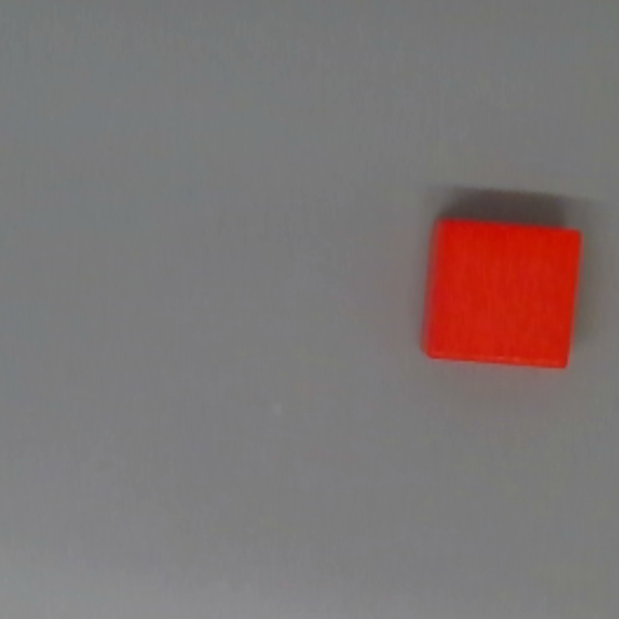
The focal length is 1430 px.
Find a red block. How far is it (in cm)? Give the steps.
Location: (502, 284)
Edge pixels: (430, 287), (575, 300)
Span in the image = sqrt((575 - 430)**2 + (300 - 287)**2) = 146 px
Real span ~ 4.5 cm
Depth = focal length * real span / span in the image = 1430 * 4.5 / 146 = 44.1 cm
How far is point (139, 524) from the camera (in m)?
0.467
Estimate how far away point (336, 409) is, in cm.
46.6
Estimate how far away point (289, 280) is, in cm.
46.3
